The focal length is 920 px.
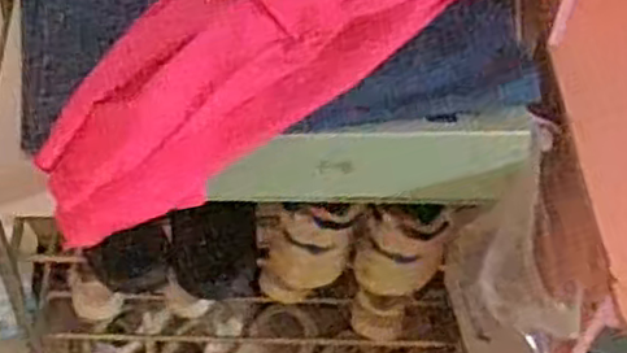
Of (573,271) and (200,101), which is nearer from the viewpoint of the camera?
(200,101)

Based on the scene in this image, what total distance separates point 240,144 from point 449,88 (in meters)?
0.214

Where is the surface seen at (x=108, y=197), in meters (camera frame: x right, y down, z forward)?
(-0.181, 0.019, 0.795)

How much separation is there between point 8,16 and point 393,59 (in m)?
0.435

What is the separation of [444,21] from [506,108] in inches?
4.27

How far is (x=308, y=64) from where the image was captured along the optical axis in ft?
2.796

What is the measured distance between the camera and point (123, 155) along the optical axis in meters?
0.792

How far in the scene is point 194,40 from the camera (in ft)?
2.676

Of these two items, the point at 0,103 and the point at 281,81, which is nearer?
the point at 281,81

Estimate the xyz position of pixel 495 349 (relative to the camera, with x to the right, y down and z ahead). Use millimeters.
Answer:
(179, 171, 931)

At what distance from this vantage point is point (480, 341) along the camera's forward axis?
0.960m

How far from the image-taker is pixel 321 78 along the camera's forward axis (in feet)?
2.819

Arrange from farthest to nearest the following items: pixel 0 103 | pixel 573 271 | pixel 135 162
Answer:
pixel 0 103, pixel 573 271, pixel 135 162

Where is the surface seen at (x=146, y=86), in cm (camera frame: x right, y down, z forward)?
(-14.9, -8.0, 80.6)

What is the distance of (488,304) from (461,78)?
0.711ft

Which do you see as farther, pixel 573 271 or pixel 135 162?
pixel 573 271

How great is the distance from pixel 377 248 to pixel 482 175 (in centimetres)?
21.3

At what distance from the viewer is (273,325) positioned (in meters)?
1.351

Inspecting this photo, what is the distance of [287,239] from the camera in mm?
1060

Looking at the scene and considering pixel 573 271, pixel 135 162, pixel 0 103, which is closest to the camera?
pixel 135 162

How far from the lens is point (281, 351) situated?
1.360 meters

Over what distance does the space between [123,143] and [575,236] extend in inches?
17.28

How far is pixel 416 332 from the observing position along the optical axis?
1.301 meters
